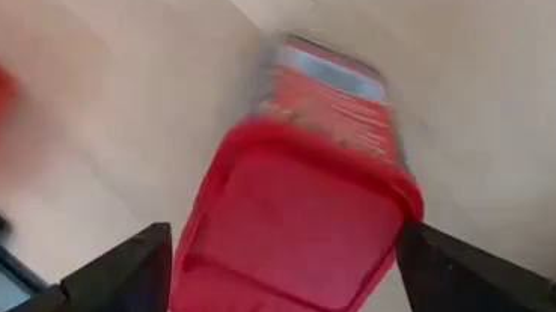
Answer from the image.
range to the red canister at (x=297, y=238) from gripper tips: 0.3 cm
